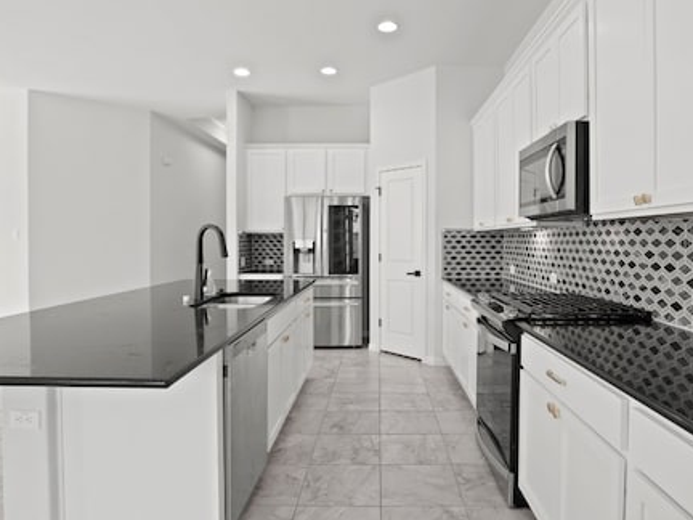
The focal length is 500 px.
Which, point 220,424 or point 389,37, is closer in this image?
point 220,424

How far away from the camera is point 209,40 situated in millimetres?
4655

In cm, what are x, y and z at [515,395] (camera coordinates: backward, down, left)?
(-225, 62, -78)

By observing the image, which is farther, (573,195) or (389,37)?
(389,37)

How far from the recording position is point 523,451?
7.17 feet

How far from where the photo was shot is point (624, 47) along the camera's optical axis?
1845 mm

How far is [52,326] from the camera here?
2.10 m

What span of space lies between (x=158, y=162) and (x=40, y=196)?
1.58 m

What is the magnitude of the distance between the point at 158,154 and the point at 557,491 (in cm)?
696

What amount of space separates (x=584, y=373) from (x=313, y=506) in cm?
148

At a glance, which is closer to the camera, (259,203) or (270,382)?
(270,382)

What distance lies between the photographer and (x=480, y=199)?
451 centimetres

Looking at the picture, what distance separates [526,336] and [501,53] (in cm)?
356

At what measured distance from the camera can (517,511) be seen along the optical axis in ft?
7.49

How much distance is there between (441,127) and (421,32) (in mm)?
1043

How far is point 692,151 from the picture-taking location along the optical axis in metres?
1.46

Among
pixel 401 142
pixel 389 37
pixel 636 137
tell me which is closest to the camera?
pixel 636 137

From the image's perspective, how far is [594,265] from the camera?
2.77 meters

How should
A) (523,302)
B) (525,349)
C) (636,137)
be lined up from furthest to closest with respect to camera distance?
(523,302) > (525,349) > (636,137)

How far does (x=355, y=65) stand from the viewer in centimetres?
513

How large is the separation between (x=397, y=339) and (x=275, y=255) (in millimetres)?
2097

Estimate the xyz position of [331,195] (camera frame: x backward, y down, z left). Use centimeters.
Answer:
(-602, -77, 17)

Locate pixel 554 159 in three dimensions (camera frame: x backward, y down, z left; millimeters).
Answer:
(-2398, -489, -1017)
